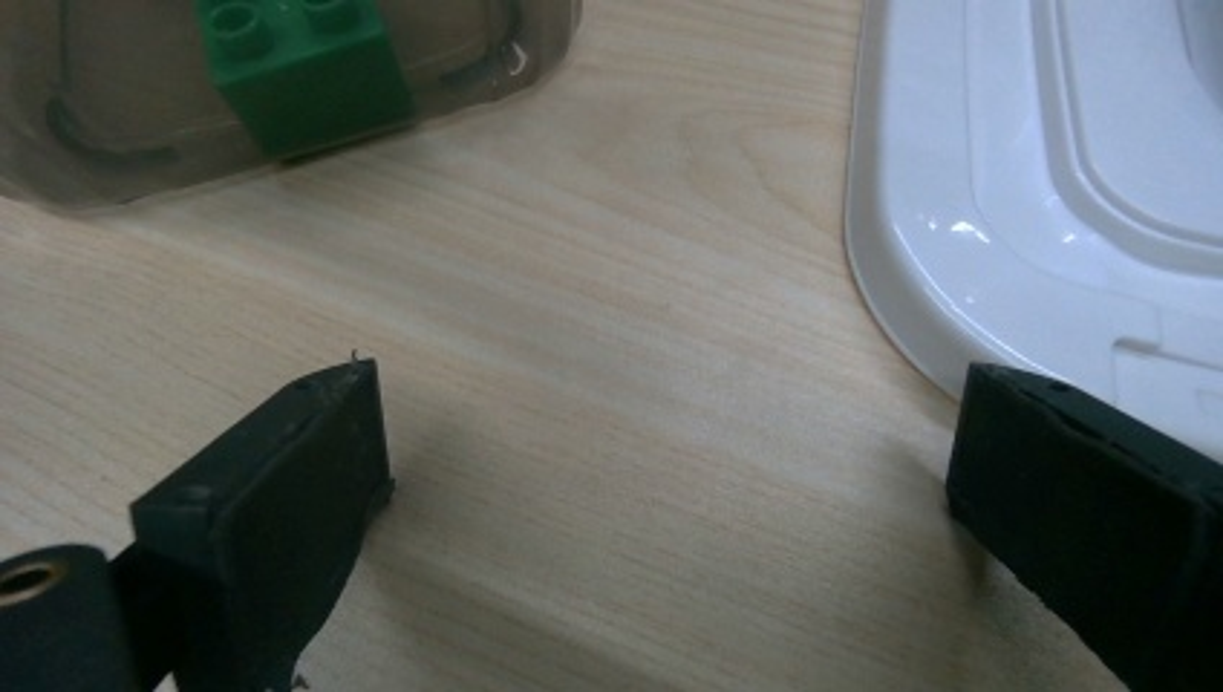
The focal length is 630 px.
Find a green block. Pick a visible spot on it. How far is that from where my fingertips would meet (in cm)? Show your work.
Where the fingertips would meet: pixel (659, 382), depth ≈ 11.2 cm
Green block: pixel (304, 64), depth ≈ 11.3 cm
Forward = object depth − fingertip depth = 11.3 − 11.2 = 0.1 cm
Right of the fingertips ≈ -6.4 cm
Down from the fingertips ≈ -5.8 cm
Total distance = √(forward² + right² + down²) = √(0.1² + (-6.4)² + (-5.8)²) = 8.6 cm
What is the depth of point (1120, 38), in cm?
12.8
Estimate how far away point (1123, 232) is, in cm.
11.0
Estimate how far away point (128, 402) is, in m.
0.105
